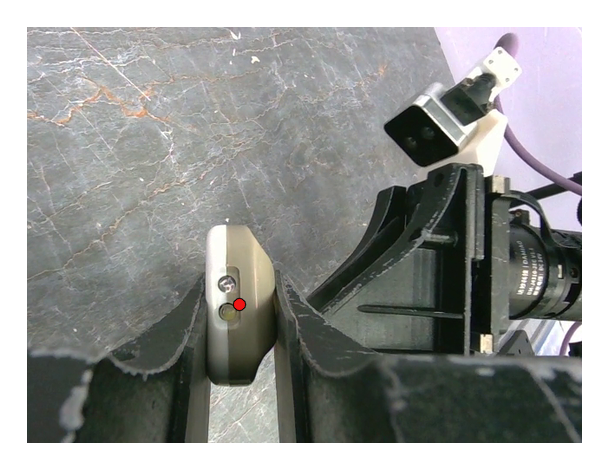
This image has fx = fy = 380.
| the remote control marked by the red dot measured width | 20 millimeters |
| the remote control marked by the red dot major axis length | 46 millimeters |
